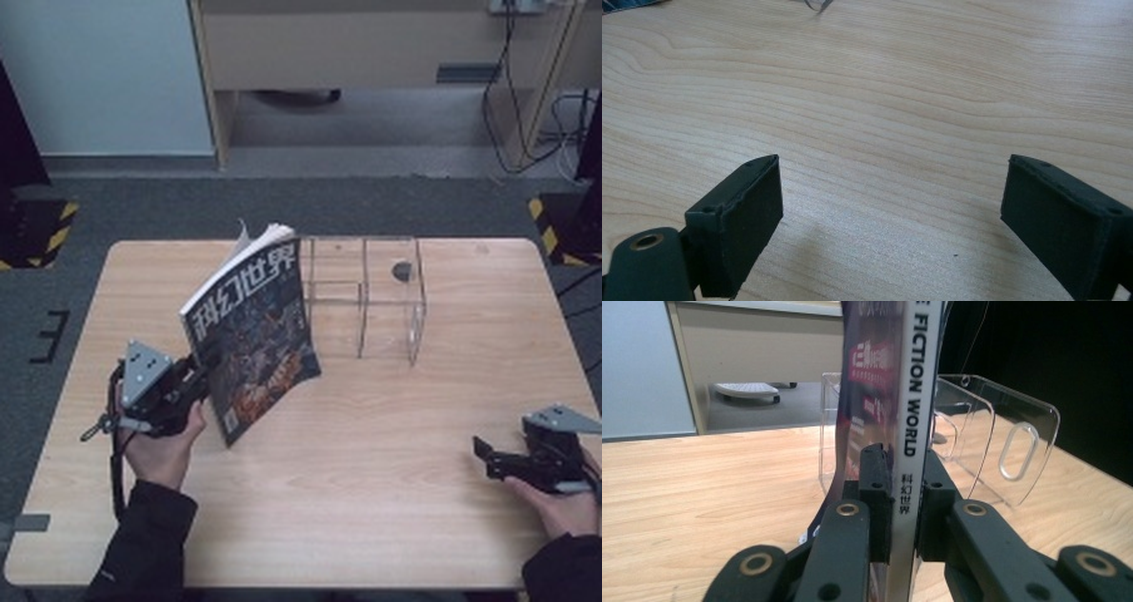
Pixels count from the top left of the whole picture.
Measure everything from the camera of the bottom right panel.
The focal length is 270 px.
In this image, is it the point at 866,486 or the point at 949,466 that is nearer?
the point at 866,486

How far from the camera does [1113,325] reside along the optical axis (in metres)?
1.01

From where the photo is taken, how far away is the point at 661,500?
0.30m

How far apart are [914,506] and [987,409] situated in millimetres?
359

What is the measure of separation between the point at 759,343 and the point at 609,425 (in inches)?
30.47

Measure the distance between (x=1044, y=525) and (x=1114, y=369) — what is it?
1048mm

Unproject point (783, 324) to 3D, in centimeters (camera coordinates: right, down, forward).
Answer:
(-40.9, -62.3, 132.4)

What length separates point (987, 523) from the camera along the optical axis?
0.221 feet

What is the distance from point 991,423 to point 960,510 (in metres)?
0.35

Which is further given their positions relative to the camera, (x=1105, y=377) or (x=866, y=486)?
(x=1105, y=377)

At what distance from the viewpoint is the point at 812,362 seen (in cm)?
148.6

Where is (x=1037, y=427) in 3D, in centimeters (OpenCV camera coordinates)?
(20.7, -3.0, 33.0)

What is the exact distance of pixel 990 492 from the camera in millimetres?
397

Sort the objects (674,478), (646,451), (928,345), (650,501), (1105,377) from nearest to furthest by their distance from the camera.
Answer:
(928,345) < (650,501) < (674,478) < (646,451) < (1105,377)

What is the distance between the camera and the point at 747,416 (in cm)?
174.7

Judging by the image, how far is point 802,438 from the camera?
46.0 cm

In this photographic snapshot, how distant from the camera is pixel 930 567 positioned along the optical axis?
0.906 feet
